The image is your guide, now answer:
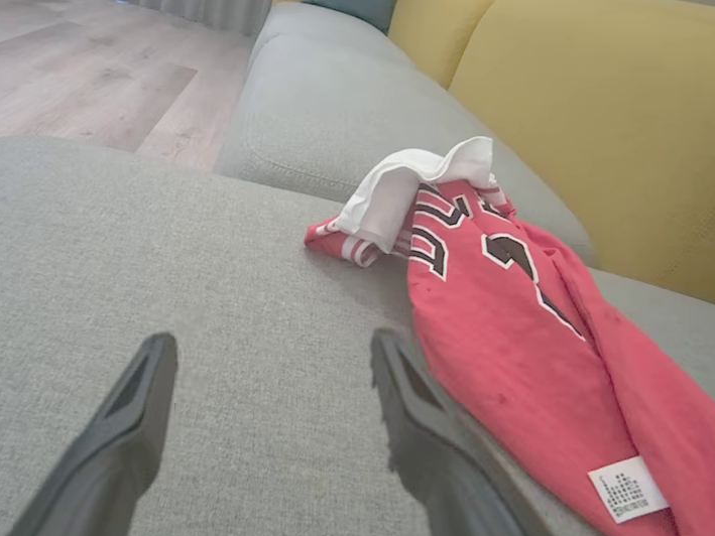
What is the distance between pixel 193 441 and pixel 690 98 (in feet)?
2.735

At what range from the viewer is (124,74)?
1.859 meters

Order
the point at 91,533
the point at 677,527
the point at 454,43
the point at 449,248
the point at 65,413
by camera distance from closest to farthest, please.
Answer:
the point at 91,533 < the point at 65,413 < the point at 677,527 < the point at 449,248 < the point at 454,43

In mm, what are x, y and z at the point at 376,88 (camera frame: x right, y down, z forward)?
(34, -362, 1041)

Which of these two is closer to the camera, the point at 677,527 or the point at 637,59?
the point at 677,527

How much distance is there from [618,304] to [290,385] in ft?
1.128

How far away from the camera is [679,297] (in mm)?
567

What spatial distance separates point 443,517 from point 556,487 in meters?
0.207

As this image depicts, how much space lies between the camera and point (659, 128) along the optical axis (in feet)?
2.634

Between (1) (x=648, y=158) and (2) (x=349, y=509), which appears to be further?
(1) (x=648, y=158)

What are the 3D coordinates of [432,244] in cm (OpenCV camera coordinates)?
(4.5, -1.4, 32.0)

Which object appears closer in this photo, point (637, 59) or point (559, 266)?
point (559, 266)

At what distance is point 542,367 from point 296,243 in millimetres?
187

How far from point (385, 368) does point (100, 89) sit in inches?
75.07

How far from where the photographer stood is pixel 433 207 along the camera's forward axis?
1.092ft

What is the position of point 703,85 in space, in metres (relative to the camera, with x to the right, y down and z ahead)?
(0.465, -0.247, 0.755)

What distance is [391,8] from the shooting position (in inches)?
104.05

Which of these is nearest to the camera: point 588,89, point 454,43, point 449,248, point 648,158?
point 449,248

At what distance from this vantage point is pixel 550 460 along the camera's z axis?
25.5 centimetres

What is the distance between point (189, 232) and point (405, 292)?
0.527ft

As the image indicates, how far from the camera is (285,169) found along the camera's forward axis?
643mm

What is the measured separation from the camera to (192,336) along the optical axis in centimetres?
25.4

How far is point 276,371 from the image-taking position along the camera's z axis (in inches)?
10.04
